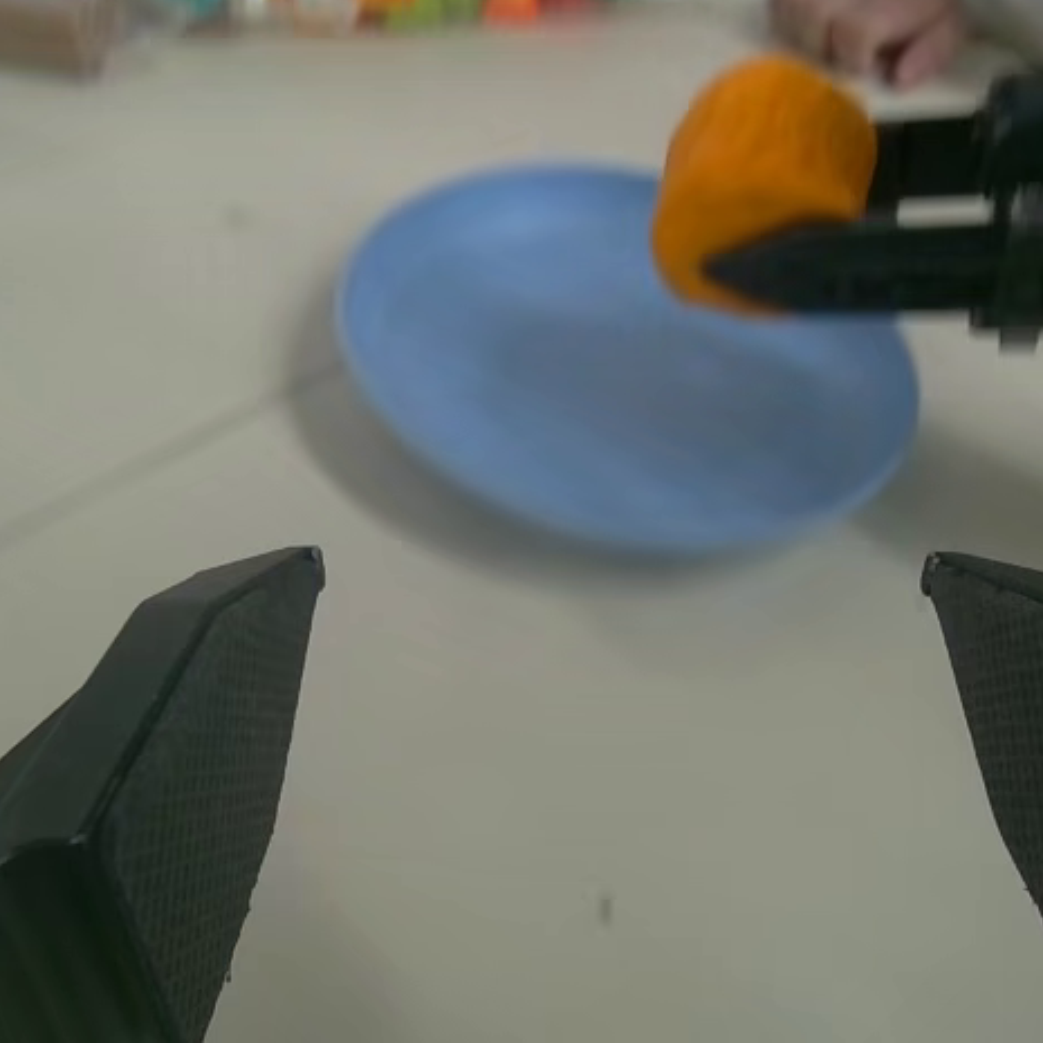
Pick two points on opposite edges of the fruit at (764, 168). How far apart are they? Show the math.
Real size: about 6.4 cm
Opposite edges: (666, 281), (838, 86)
Size in pixels = sqrt((838 - 666)^2 + (281 - 86)^2) = 260 px
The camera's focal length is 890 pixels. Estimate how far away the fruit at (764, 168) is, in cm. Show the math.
Distance = focal length * real size / size in pixels = 890 * 6.4 / 260 = 21.9 cm
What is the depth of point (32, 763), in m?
0.061
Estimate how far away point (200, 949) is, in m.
0.069
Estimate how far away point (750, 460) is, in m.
0.270
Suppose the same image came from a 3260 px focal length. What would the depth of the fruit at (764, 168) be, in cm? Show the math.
Distance = focal length * real size / size in pixels = 3260 * 6.4 / 260 = 80.2 cm
